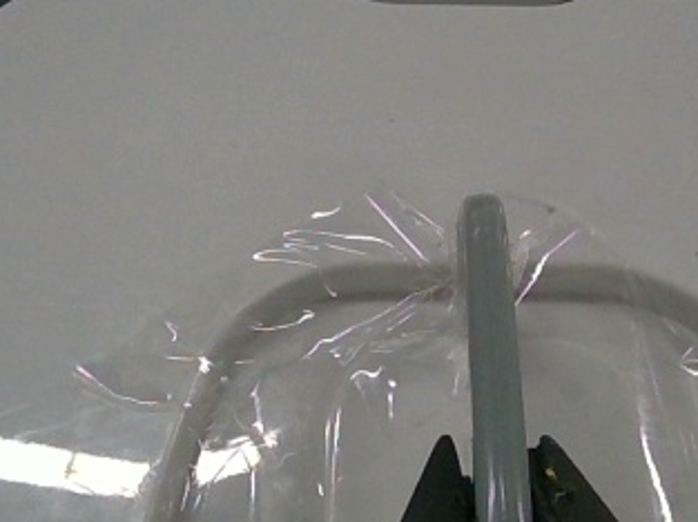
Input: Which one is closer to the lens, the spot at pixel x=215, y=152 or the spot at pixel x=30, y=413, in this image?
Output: the spot at pixel x=30, y=413
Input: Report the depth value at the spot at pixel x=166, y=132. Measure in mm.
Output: 173 mm
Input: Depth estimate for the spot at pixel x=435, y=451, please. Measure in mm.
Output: 96 mm
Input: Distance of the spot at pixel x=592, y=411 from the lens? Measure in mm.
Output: 130 mm
